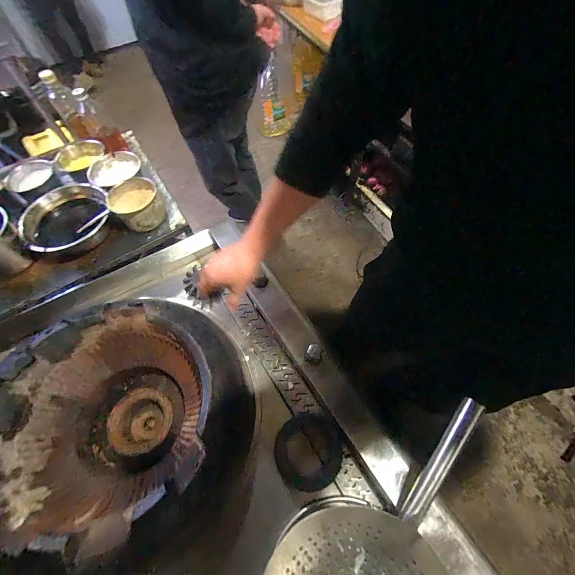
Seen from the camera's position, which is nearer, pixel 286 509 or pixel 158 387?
pixel 286 509

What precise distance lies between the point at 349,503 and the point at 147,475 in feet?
1.270

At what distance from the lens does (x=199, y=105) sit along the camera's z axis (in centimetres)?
95.0

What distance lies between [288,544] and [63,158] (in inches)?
40.94

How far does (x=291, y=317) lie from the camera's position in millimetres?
677

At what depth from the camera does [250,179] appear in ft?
4.211

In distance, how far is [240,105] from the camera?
104.0 centimetres

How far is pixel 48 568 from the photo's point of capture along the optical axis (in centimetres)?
37.4

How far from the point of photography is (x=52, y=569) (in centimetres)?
37.3

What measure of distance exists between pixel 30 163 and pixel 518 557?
6.422ft

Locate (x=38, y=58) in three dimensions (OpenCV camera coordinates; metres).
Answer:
(-1.636, -1.502, 1.861)

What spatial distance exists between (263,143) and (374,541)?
83.00 inches

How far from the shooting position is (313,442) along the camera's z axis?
22.44 inches

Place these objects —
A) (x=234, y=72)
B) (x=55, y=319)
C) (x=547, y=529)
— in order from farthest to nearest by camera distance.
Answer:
(x=547, y=529) > (x=234, y=72) > (x=55, y=319)

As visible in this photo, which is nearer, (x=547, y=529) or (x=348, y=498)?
(x=348, y=498)

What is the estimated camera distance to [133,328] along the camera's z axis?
61.0cm

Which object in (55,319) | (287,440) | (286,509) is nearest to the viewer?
(286,509)

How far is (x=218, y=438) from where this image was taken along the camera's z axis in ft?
1.850

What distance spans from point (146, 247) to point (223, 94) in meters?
0.619

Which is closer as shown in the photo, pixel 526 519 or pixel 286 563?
pixel 286 563

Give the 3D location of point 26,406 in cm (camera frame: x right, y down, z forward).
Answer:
(-48.8, 22.2, 53.2)

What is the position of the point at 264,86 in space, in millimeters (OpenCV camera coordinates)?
(-146, -1274, 1800)

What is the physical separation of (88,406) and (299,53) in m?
2.238
